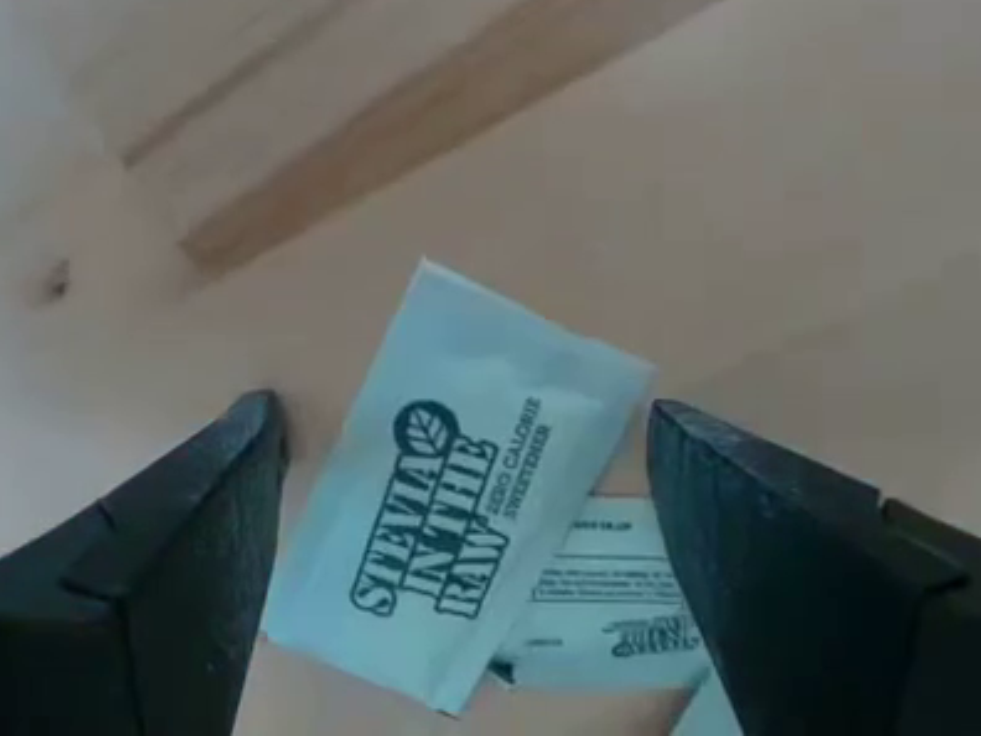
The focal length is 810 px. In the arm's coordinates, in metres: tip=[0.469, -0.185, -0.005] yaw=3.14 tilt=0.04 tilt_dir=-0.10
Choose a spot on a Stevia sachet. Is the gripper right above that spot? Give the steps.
Stevia sachet: pixel (457, 481)
Where the gripper would land: (480, 427)
Offset right in the picture ≈ -0.003 m
Offset up in the picture ≈ -0.008 m
Picture right, in the arm's axes = (cos(yaw), sin(yaw)) = (cos(3.14), sin(3.14)) = (-1.000, 0.002)
Picture up, in the arm's axes = (-sin(yaw), cos(yaw)) = (-0.002, -1.000)
Move = offset right × picture right + offset up × picture up = -0.003 × (-1.000, 0.002) + (-0.008) × (-0.002, -1.000) = (0.003, 0.008) m
Goal = tip + move = (0.469, -0.185) + (0.003, 0.008) = (0.472, -0.177) m
Length of the move = √(0.003² + 0.008²) = 0.009 m
Lined up (within 0.02 m)? 0.009 < 0.02, so yes
